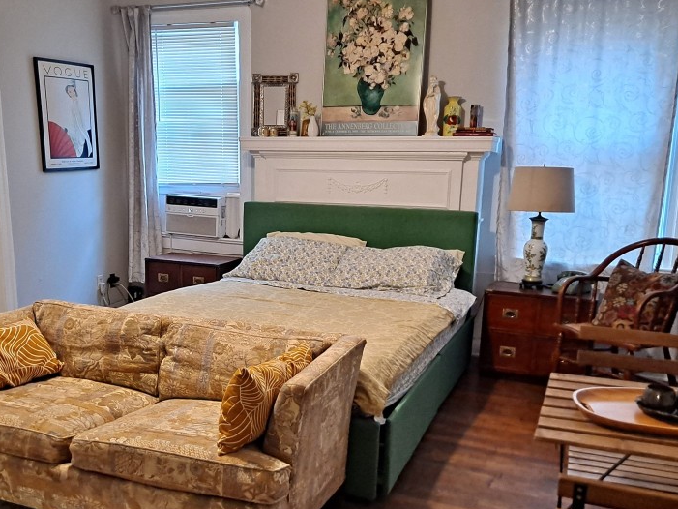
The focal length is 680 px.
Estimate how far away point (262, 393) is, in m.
2.061
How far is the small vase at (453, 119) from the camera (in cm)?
436.3
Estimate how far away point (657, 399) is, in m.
1.919
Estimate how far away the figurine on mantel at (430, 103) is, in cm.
442.2
